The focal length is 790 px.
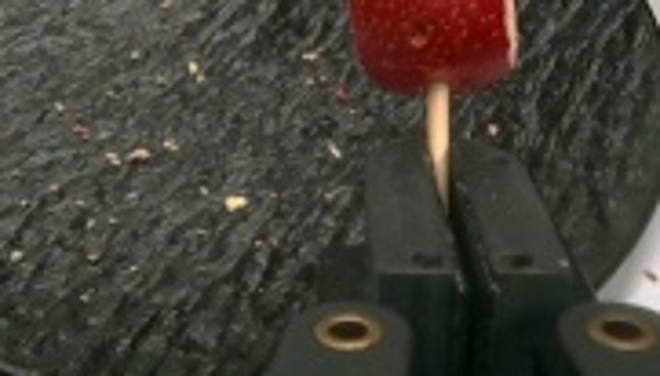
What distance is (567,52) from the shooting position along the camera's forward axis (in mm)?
203

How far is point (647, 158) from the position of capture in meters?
0.176

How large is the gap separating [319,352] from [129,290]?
0.297 ft

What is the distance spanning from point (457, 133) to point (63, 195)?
9.1 centimetres

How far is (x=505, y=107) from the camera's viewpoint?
19.5cm

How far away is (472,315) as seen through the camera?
0.082m

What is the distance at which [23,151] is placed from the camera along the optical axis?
6.82 inches

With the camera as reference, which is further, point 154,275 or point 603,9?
point 603,9

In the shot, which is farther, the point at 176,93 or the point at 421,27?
the point at 176,93

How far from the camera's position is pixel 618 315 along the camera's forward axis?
7.2 centimetres

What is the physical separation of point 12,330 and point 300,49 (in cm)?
10.2

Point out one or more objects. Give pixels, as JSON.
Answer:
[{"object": "skewer", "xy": [439, 114]}]

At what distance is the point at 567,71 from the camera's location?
199 mm

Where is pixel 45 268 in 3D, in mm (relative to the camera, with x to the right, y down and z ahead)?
(-54, 15, 153)

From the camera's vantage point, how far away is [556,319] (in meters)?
0.077

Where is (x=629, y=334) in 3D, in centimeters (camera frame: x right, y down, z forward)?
(2.7, 1.3, 7.2)

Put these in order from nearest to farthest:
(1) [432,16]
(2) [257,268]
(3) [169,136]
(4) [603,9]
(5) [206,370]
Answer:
1. (1) [432,16]
2. (5) [206,370]
3. (2) [257,268]
4. (3) [169,136]
5. (4) [603,9]
